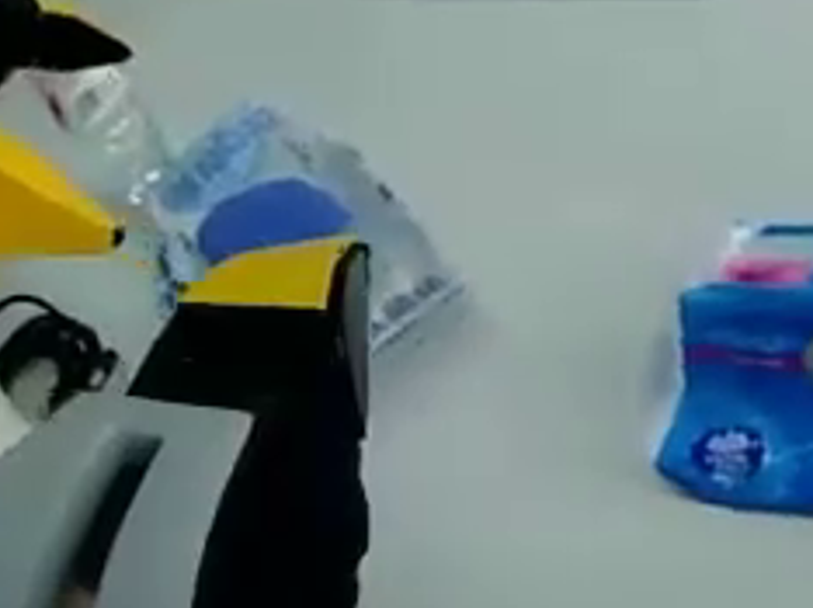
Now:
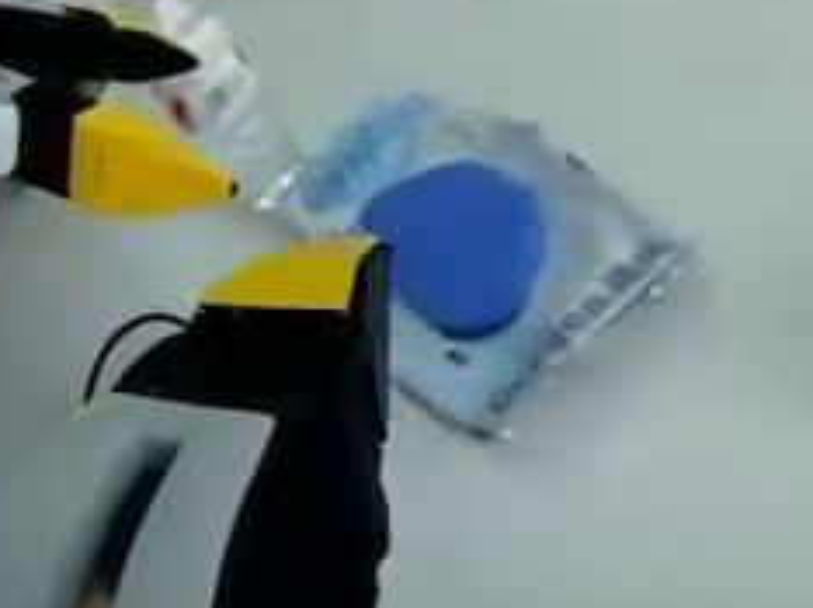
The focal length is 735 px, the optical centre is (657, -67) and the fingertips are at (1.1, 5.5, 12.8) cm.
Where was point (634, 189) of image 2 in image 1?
[432, 224]
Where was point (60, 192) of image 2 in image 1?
out of view
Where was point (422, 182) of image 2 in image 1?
[256, 196]
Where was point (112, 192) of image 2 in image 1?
out of view
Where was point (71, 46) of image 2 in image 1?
out of view
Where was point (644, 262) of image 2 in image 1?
[421, 296]
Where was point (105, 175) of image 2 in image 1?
out of view
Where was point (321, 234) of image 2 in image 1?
[175, 236]
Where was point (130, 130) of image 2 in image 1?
out of view
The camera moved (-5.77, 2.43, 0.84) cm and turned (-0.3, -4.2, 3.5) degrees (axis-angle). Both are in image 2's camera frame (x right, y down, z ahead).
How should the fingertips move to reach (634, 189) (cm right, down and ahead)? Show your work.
Match in image 1: (432, 224)
Lens distortion: too large to triangulate
Depth by eye ≈ 29.7 cm
Right of the camera ≈ -1.0 cm
Down from the camera ≈ 10.8 cm
From the fingertips = (right, down, depth) - fingertips = (-1.0, 10.8, 29.7) - (1.1, 5.5, 12.8) = (-2.1, 5.3, 16.9) cm
Between the fingers? no
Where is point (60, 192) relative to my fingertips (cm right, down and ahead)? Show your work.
Match in image 1: out of view, so can't triangulate
Depth by eye ≈ 13.7 cm
Right of the camera ≈ -15.8 cm
Down from the camera ≈ 6.9 cm
From the fingertips = (right, down, depth) - fingertips = (-15.8, 6.9, 13.7) - (1.1, 5.5, 12.8) = (-16.9, 1.4, 0.9) cm
Between the fingers? no
